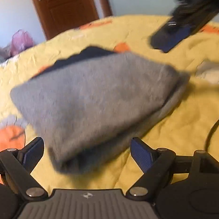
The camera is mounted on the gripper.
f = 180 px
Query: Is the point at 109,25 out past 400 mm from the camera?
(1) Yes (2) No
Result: 1
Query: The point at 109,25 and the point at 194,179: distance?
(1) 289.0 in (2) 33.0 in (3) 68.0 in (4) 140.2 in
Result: 2
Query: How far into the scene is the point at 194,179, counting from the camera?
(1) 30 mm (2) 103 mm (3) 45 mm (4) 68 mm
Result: 4
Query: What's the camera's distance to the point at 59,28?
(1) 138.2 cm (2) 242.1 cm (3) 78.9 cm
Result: 2
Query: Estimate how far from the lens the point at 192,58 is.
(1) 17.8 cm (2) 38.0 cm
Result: 2
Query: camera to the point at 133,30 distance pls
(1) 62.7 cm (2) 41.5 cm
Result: 1
